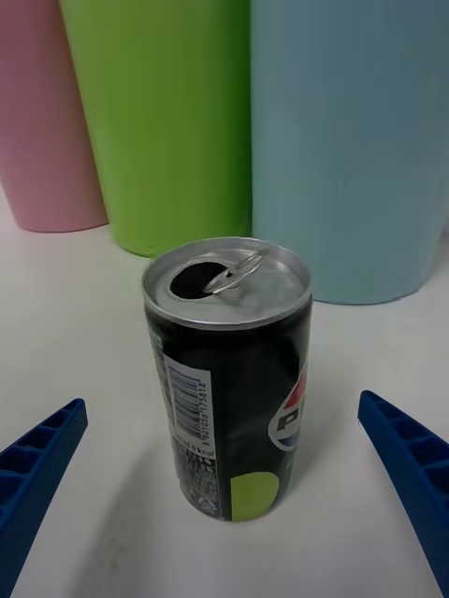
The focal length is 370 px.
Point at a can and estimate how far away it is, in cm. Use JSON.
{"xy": [229, 341], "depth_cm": 9.7}
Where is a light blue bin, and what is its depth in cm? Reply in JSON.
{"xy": [351, 129], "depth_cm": 20.7}
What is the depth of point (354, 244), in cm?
24.6
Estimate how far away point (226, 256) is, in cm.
12.7
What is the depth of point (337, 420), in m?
0.188
